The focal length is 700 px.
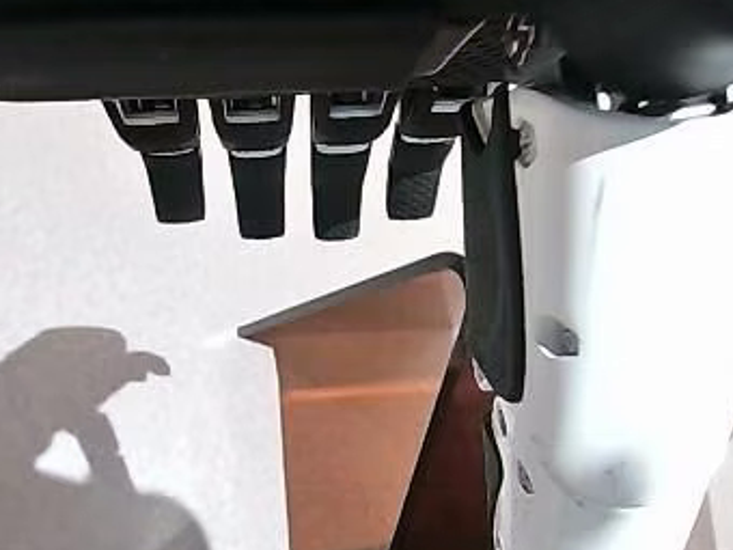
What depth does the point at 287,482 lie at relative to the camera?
619 millimetres

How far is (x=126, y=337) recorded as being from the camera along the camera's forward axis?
59.1 centimetres

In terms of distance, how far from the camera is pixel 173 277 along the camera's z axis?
2.073 feet

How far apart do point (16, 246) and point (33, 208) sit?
0.040 meters

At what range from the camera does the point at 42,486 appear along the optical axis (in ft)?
1.706

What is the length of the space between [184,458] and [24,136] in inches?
12.70

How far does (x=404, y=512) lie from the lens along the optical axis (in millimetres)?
410

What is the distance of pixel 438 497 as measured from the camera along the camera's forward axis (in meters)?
0.399

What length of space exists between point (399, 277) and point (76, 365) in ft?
1.025

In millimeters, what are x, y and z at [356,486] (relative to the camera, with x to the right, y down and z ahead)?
(-11, 198, 650)

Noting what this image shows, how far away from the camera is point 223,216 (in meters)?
0.676

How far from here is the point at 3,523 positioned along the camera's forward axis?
1.639ft

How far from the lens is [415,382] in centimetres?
72.1

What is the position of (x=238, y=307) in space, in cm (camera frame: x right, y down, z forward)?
(-12.4, 3.1, 65.3)

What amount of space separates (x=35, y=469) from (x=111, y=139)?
308 mm

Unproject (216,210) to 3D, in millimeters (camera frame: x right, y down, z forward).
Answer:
(-149, -64, 676)
